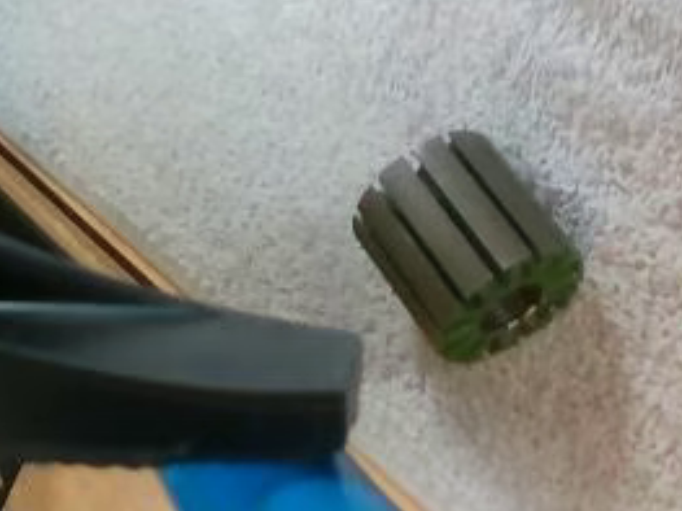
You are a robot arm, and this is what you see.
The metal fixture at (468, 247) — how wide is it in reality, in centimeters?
Close to 3.9 cm.
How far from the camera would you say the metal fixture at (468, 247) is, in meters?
I'd estimate 0.363 m.
